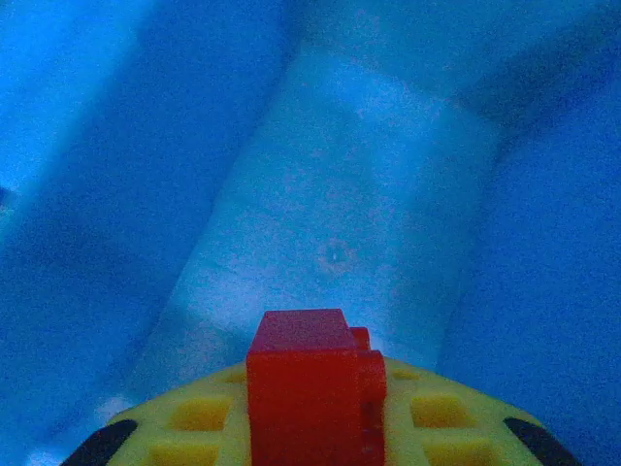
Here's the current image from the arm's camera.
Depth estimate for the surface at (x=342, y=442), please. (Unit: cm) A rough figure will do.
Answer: Looks like 6 centimetres.
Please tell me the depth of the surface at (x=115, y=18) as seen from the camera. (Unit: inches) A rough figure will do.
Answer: 3 inches from the camera.
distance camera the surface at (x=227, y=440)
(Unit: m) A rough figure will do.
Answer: Somewhere near 0.06 metres.
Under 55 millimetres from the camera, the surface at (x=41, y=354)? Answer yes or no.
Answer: No.
